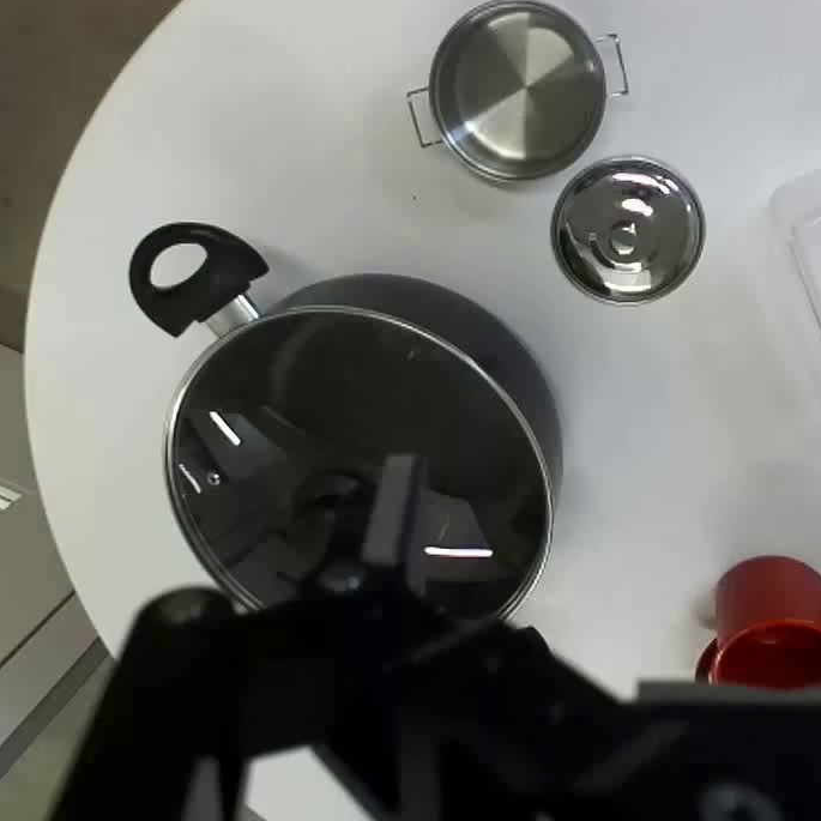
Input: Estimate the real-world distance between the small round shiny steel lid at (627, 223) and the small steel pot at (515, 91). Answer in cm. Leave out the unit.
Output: 10.4
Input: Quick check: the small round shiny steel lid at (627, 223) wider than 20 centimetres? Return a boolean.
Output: false
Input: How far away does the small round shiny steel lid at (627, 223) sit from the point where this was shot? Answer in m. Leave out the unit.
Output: 0.545
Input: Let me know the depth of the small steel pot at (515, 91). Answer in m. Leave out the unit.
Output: 0.529
